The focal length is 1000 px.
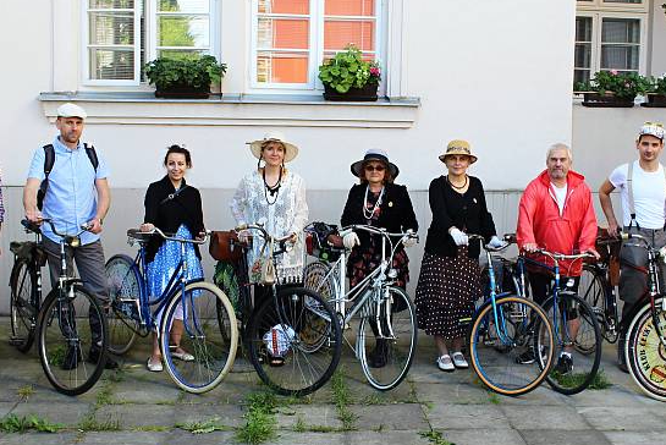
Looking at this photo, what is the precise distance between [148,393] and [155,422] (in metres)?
0.66

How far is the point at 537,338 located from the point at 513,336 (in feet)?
0.52

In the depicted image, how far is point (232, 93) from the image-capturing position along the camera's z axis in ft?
28.9

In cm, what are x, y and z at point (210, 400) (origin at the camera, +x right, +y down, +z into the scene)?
(-79, 116, 652)

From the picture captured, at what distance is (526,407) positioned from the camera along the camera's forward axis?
6425mm

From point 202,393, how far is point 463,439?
183 centimetres

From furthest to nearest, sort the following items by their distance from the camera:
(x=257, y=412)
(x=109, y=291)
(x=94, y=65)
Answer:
(x=94, y=65), (x=109, y=291), (x=257, y=412)

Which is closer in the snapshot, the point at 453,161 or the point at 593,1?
the point at 453,161

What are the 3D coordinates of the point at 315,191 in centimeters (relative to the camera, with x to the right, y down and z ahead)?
(-15, -27, 874)

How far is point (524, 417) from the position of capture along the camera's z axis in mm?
6219

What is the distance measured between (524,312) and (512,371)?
1.41 feet

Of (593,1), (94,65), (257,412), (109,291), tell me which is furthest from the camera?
(593,1)

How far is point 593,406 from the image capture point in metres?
6.49

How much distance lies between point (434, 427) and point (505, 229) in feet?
10.7

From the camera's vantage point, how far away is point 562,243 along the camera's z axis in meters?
7.14

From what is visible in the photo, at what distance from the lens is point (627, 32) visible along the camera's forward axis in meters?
11.5

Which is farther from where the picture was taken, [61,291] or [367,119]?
[367,119]

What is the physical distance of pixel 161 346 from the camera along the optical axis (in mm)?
6760

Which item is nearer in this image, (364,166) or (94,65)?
(364,166)

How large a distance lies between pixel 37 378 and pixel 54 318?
0.61 meters

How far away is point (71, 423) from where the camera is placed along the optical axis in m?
6.02

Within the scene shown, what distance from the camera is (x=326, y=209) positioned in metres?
8.79

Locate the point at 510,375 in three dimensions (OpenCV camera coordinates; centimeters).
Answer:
(121, 105, 677)
